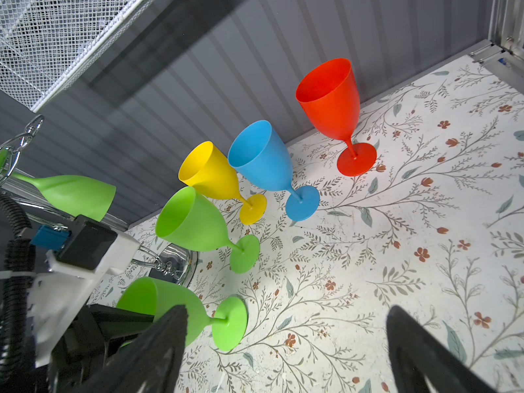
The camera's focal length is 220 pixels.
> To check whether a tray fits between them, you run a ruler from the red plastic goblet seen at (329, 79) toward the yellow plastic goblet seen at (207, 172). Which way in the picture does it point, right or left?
left
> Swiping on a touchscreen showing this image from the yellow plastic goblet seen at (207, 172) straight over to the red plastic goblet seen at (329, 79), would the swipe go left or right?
right
